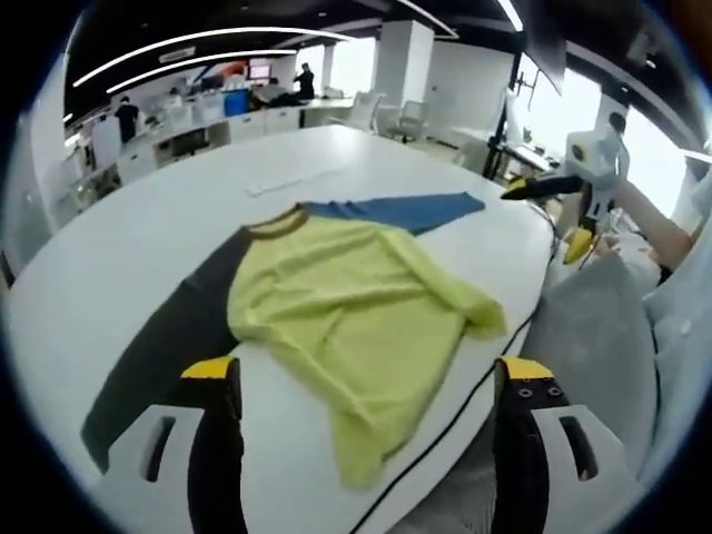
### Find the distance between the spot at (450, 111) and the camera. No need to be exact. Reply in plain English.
The distance between the lens and the spot at (450, 111) is 404 cm.

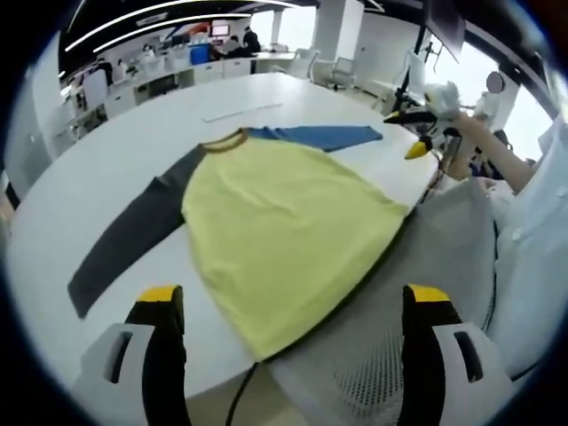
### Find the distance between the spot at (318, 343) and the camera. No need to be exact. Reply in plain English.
The distance between the lens and the spot at (318, 343) is 19 cm.

